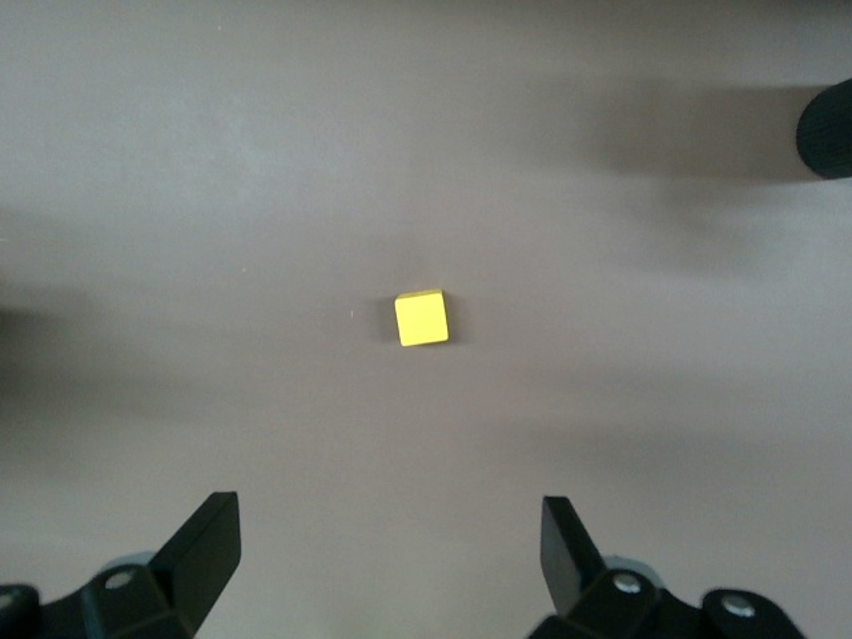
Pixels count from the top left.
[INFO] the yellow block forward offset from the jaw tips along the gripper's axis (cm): 36.7
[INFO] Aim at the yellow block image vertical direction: up
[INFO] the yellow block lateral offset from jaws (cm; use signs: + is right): 0.6
